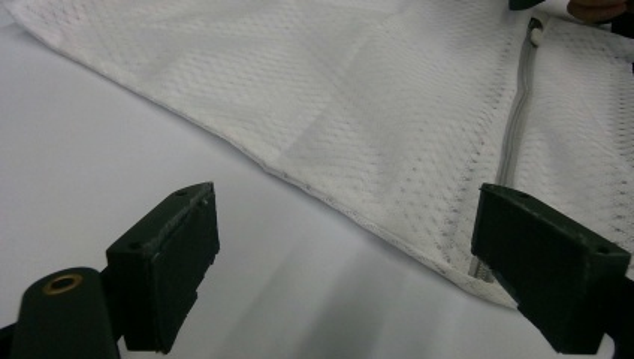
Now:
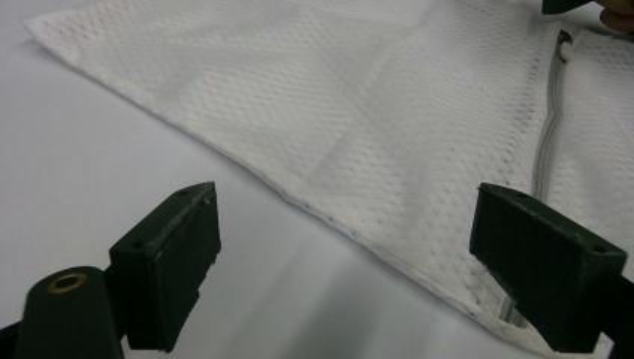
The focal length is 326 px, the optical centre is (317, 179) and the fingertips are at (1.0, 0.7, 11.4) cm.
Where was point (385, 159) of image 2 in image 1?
[361, 133]
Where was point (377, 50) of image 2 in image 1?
[354, 34]
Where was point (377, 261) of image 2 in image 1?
[353, 224]
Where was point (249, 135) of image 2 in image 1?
[230, 111]
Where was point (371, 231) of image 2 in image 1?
[347, 197]
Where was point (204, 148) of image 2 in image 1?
[185, 124]
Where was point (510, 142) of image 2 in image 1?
[481, 116]
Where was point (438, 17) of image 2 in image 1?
[415, 5]
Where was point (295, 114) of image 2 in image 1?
[275, 93]
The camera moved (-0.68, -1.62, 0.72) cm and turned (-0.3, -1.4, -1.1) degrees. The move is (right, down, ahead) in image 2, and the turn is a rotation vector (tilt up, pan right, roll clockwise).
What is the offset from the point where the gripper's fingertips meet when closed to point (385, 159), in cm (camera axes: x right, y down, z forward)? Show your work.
Match in image 1: (361, 133)
Lens distortion: small
With the camera's turn undone = (361, 133) rotated by (0.3, 1.4, 1.1) degrees = (370, 132)
Disparity in y = 132 − 159 = -27 px
Pixels from centre = 132 − 179 = -47 px
Depth = (focal length × move down − pixels from centre × move ahead) ÷ disparity = (326 × (-1.62) − (-47) × 0.72) ÷ (-27) = (-528.12 − (-33.84)) ÷ (-27) = -494.28 ÷ (-27) = 18.3 cm
Right of the camera = (x − centre x) × depth ÷ focal length = (385 − 317) × 18.3 ÷ 326 = 3.8 cm
Down from the camera = (y − centre y) × depth ÷ focal length = (159 − 179) × 18.3 ÷ 326 = -1.1 cm
From the fingertips = (right, down, depth) − fingertips = (3.8, -1.1, 18.3) − (1.0, 0.7, 11.4) = (2.8, -1.8, 6.9) cm
Between the fingers? no
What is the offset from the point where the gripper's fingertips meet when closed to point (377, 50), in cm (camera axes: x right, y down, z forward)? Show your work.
Match in image 1: (354, 34)
Lens distortion: small
With the camera's turn undone = (354, 34) rotated by (0.3, 1.4, 1.1) degrees = (365, 32)
Disparity in y = 32 − 50 = -18 px
Pixels from centre = 32 − 179 = -147 px
Depth = (focal length × move down − pixels from centre × move ahead) ÷ disparity = (326 × (-1.62) − (-147) × 0.72) ÷ (-18) = (-528.12 − (-105.84)) ÷ (-18) = -422.28 ÷ (-18) = 23.5 cm
Right of the camera ≈ 4.4 cm
Down from the camera ≈ -9.4 cm
From the fingertips = (right, down, depth) − fingertips = (4.4, -9.4, 23.5) − (1.0, 0.7, 11.4) = (3.4, -10.1, 12.1) cm
Between the fingers? no
